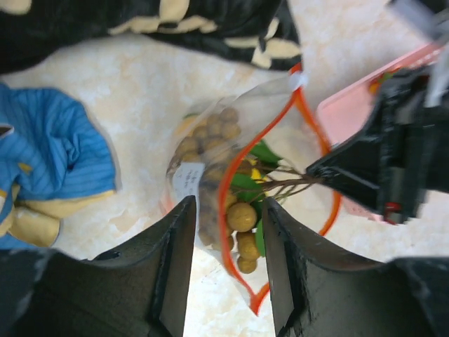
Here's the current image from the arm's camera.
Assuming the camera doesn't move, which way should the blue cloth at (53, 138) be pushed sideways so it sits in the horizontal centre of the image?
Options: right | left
right
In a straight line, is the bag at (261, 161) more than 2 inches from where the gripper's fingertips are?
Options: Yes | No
Yes
